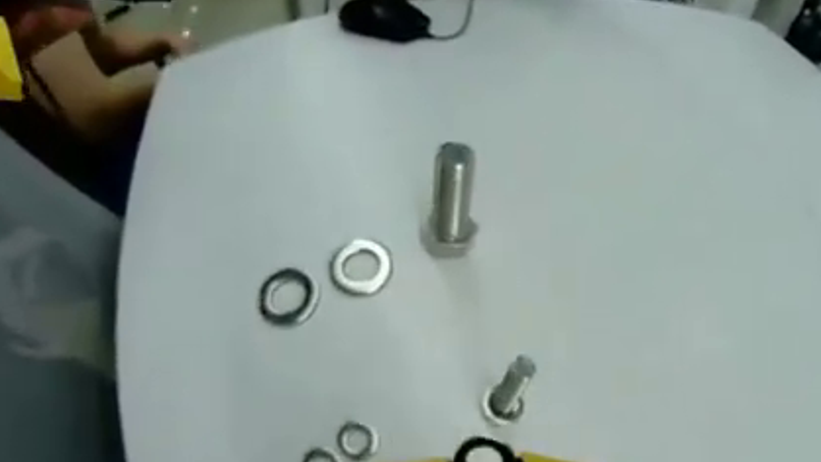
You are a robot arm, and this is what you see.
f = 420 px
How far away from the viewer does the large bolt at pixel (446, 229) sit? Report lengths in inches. ~8.9 inches.
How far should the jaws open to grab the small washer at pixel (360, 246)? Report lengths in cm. ~3.6 centimetres.
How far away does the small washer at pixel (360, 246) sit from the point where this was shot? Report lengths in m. ~0.239 metres.
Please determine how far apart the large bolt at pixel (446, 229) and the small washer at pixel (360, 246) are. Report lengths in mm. ~54 millimetres.
